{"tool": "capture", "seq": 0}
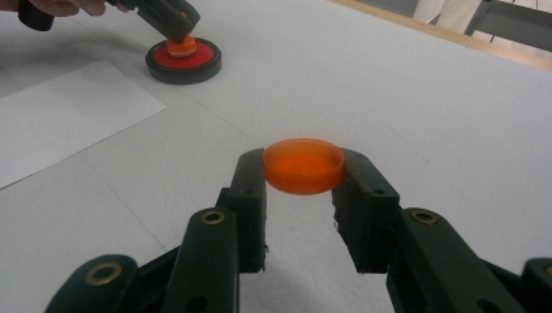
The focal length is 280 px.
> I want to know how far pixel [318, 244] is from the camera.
roughly 15.4 centimeters
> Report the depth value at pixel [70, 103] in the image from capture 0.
roughly 22.5 centimeters
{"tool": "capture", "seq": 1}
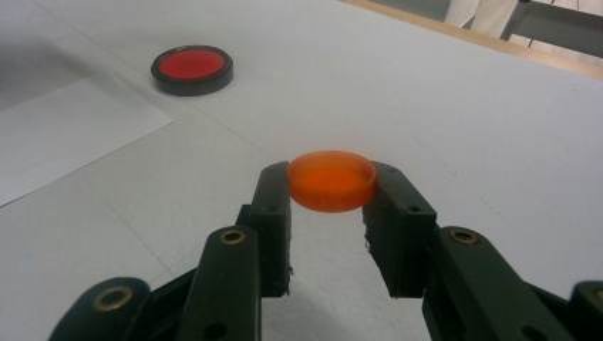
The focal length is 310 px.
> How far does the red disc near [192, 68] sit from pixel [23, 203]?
roughly 15.2 centimeters
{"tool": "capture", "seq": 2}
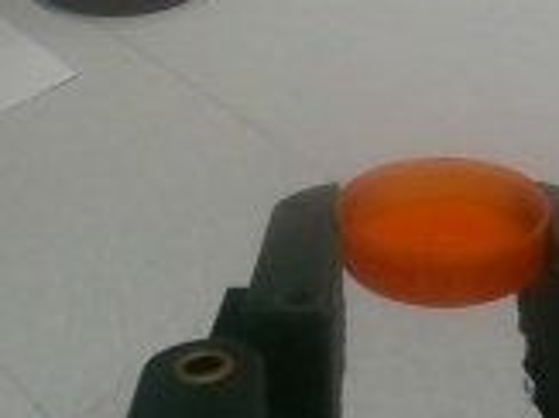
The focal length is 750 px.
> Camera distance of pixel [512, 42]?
roughly 24.5 centimeters
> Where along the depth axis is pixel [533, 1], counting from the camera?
roughly 26.3 centimeters
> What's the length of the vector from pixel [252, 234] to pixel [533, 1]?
roughly 14.8 centimeters
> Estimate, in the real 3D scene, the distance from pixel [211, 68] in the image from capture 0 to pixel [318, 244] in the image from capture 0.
roughly 18.2 centimeters
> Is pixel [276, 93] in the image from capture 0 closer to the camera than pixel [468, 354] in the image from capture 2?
no
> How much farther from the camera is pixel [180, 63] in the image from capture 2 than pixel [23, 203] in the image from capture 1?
6.9 centimeters
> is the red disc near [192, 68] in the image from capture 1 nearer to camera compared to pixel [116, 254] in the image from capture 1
no
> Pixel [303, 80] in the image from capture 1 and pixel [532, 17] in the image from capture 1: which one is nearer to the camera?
pixel [303, 80] in the image from capture 1
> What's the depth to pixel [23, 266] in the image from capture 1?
roughly 14.7 centimeters
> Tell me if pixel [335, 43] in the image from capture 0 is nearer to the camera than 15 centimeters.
no
